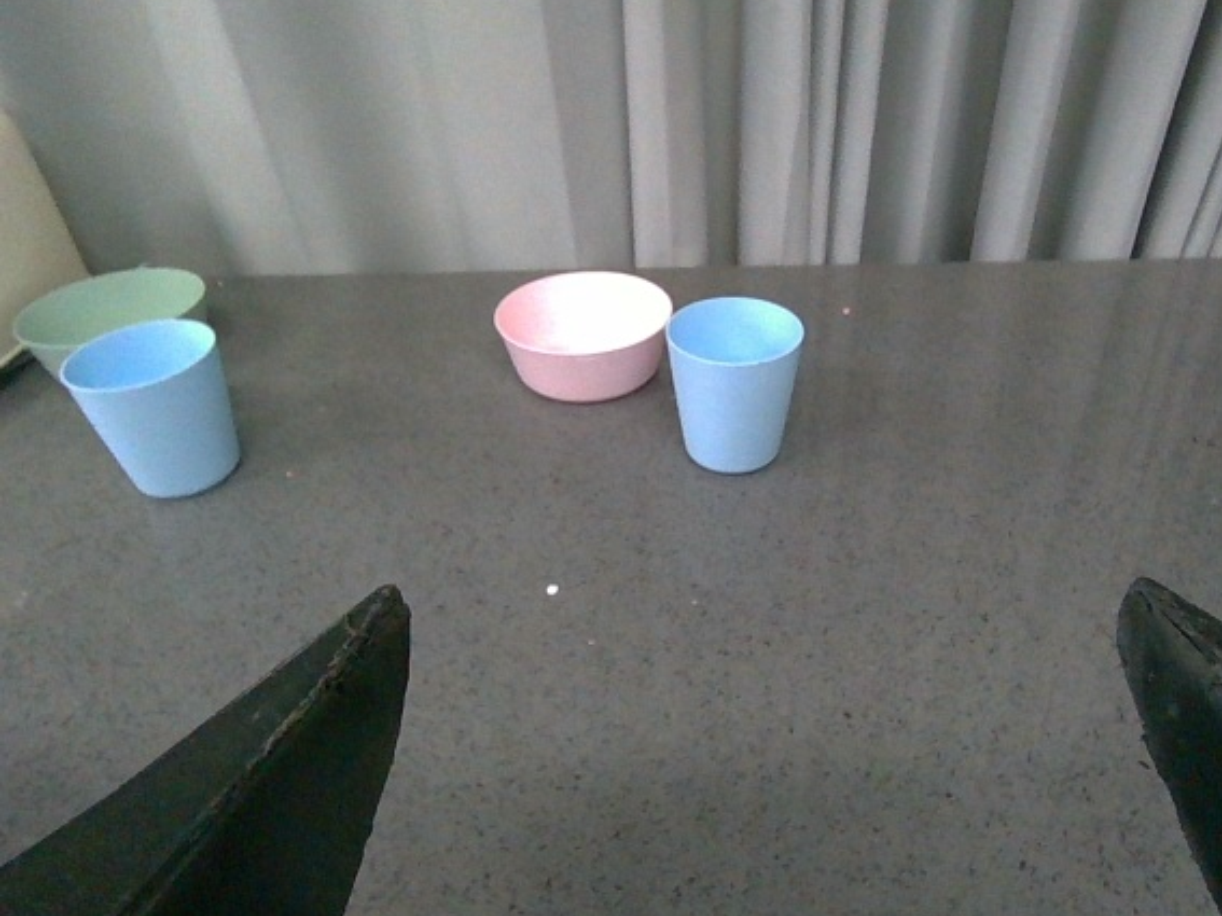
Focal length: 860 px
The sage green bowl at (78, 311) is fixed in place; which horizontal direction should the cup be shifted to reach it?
left
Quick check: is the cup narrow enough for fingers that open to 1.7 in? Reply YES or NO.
NO
